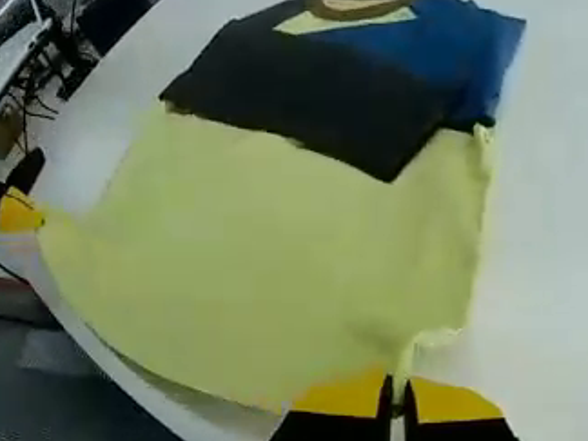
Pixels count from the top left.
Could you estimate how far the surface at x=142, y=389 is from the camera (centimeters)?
The camera is 22.0 cm from the surface at x=142, y=389.
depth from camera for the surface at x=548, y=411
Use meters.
It's roughly 0.132 m from the lens.
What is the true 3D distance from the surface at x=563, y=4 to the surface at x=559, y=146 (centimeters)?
The distance is about 17.2 cm.
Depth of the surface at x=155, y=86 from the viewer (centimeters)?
Close to 39.9 cm.
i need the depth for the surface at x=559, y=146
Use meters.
It's about 0.185 m away.
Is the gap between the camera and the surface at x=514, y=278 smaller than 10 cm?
nope
